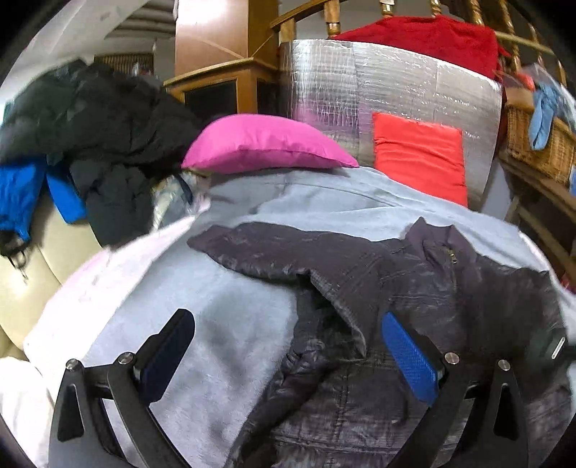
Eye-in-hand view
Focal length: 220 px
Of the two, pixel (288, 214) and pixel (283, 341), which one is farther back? Pixel (288, 214)
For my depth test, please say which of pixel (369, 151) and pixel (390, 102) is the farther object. Pixel (369, 151)
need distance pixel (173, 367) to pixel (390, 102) 1.033 metres
